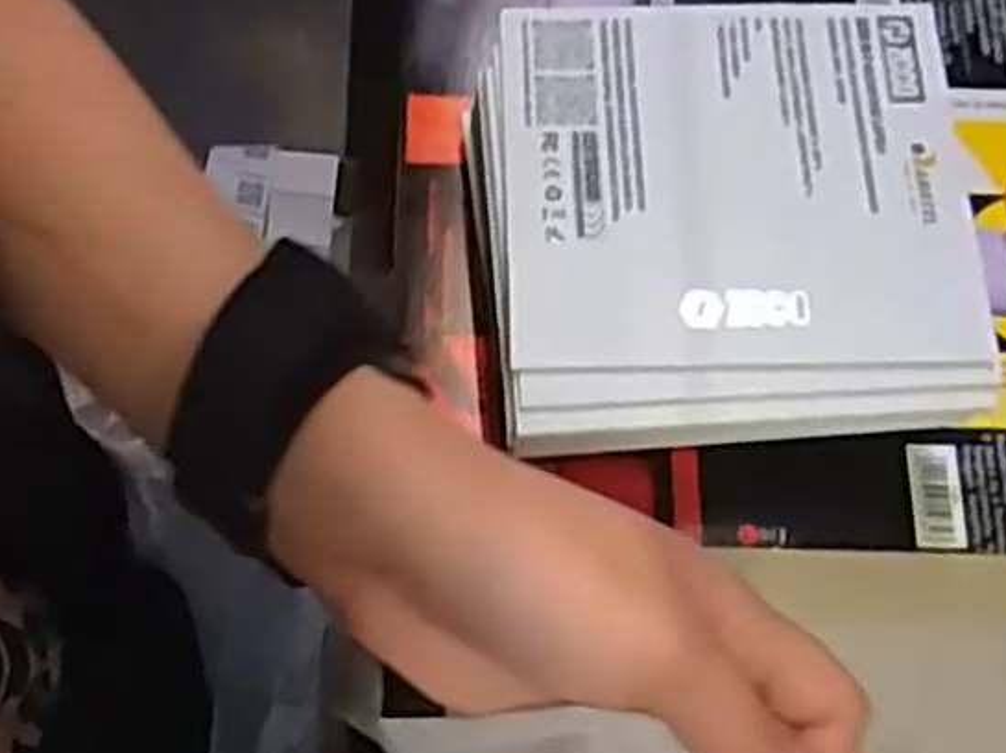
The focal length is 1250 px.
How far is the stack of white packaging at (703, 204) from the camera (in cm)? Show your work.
Edge pixels: (479, 230), (977, 230)
Physical span ≈ 13.2 cm
Span in pixels = 977 - 479 = 498 px
Depth = focal length * physical span / span in pixels = 1250 * 13.2 / 498 = 33.1 cm
